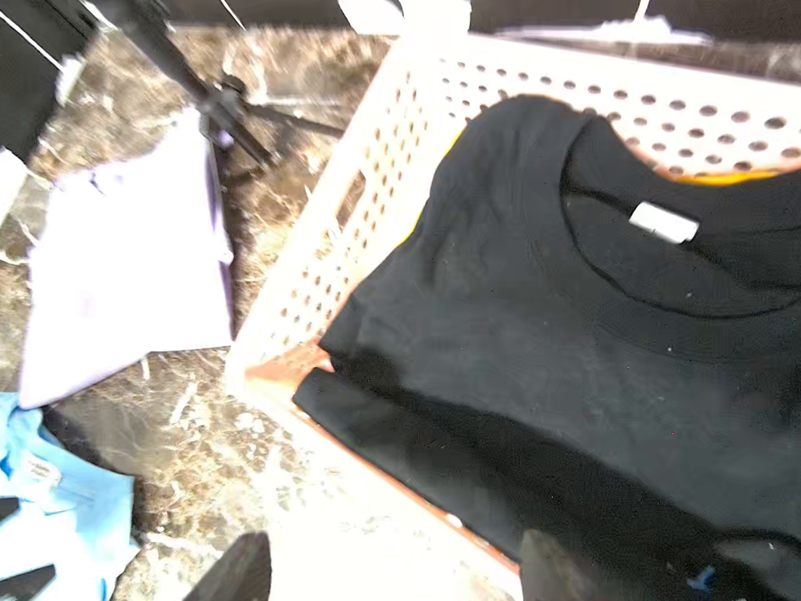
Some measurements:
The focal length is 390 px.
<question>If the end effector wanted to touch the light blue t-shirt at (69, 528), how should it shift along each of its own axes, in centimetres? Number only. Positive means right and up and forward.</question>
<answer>[-28.6, -22.0, 17.1]</answer>
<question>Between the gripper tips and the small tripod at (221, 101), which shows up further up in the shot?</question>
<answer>the small tripod at (221, 101)</answer>
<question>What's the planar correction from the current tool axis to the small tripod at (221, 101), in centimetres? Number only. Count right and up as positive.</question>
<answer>[-13.2, 9.4]</answer>
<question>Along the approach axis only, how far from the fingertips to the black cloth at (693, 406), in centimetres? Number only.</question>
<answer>9.9</answer>
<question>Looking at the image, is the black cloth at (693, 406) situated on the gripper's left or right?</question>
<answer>right</answer>
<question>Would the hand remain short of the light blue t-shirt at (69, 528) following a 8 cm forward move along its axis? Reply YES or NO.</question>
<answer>YES</answer>
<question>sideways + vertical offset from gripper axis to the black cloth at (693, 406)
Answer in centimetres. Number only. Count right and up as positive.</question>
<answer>[15.3, -3.7]</answer>
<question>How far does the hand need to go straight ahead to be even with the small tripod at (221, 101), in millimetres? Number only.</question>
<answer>277</answer>
